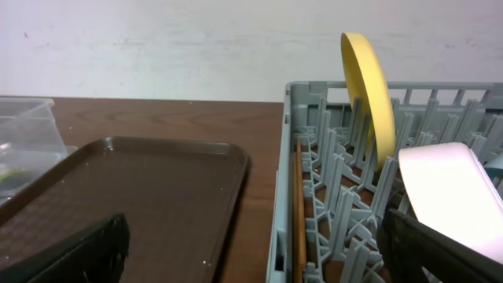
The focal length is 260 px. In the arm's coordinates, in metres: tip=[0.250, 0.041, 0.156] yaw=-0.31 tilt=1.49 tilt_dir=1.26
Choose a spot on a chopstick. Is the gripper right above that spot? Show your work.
Chopstick: at (301, 217)
Going straight down, the gripper lands: below the picture
Offset right in the picture ≈ 0.047 m
Offset up in the picture ≈ 0.138 m
Picture right, in the arm's axes = (cos(yaw), sin(yaw)) = (cos(-0.31), sin(-0.31)) = (0.952, -0.305)
Picture up, in the arm's axes = (-sin(yaw), cos(yaw)) = (0.305, 0.952)
Move = offset right × picture right + offset up × picture up = 0.047 × (0.952, -0.305) + 0.138 × (0.305, 0.952) = (0.087, 0.117) m
Target = tip + move = (0.250, 0.041) + (0.087, 0.117) = (0.337, 0.158) m
Distance to move = √(0.087² + 0.117²) = 0.146 m
Lined up (within 0.02 m)? 0.146 ≥ 0.02, so no
